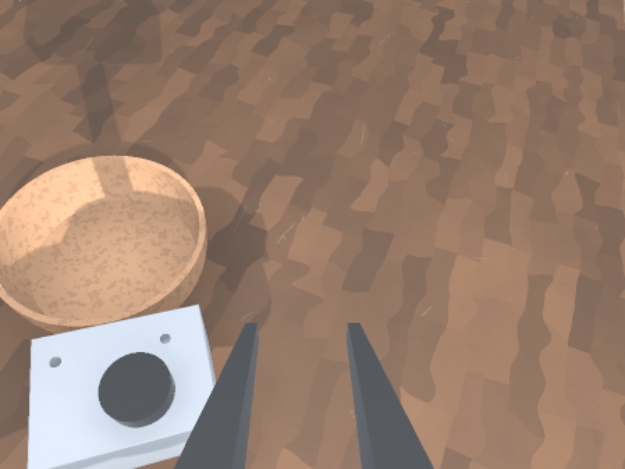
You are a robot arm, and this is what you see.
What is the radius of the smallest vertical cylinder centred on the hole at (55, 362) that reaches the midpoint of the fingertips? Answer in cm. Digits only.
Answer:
10.2
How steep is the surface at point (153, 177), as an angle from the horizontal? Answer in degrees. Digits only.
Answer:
86
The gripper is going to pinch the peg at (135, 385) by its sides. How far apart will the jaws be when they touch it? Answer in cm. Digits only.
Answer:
2.8
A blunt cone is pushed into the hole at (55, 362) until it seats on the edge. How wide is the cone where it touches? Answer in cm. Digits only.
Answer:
0.5
